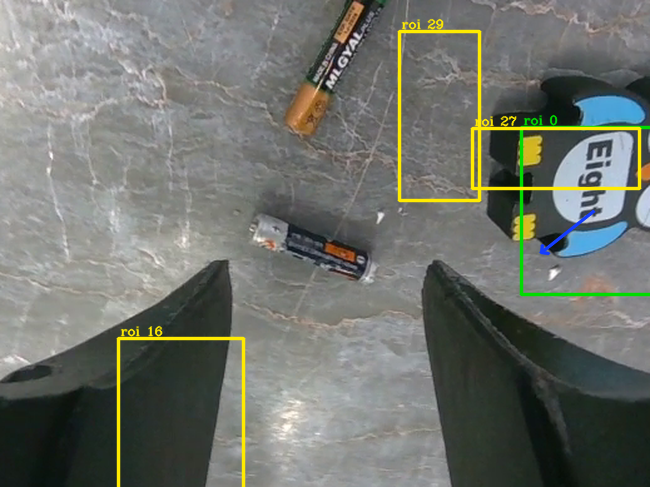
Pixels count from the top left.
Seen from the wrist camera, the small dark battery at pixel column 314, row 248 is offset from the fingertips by 4 millimetres left.
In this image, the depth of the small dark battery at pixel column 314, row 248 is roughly 168 millimetres.
